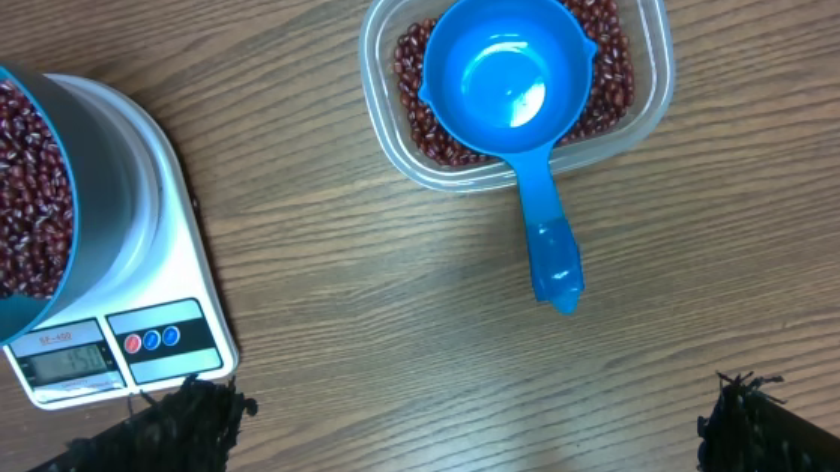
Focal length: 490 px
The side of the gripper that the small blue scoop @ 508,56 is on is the right.
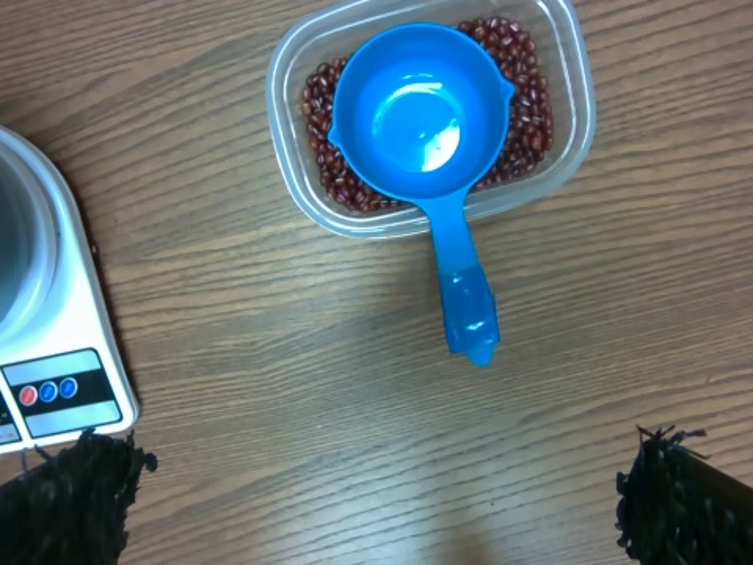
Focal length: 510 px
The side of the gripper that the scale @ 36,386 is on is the left.
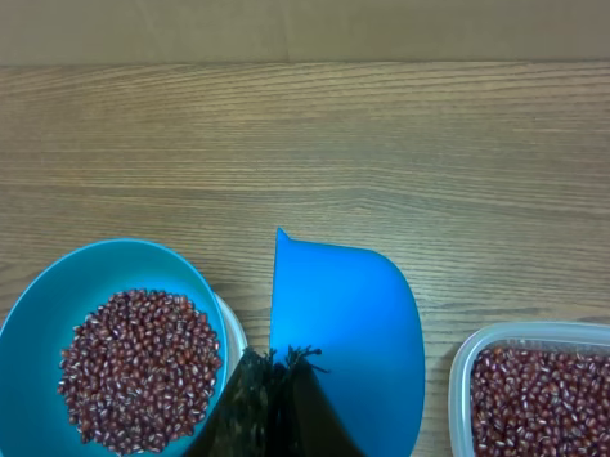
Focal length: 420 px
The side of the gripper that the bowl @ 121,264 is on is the left.
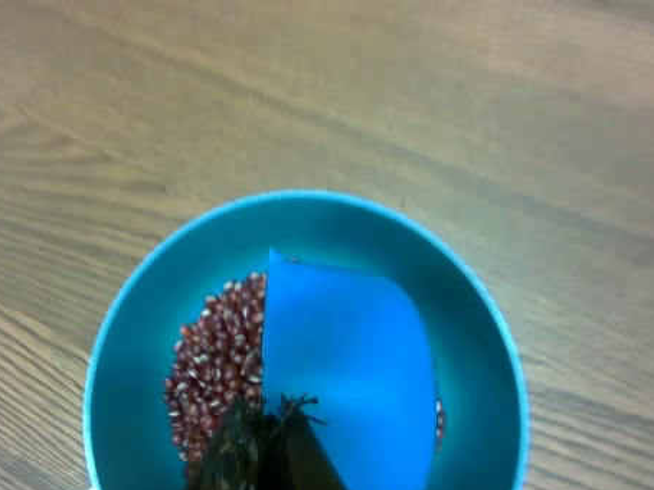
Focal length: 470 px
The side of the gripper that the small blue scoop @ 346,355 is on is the right.
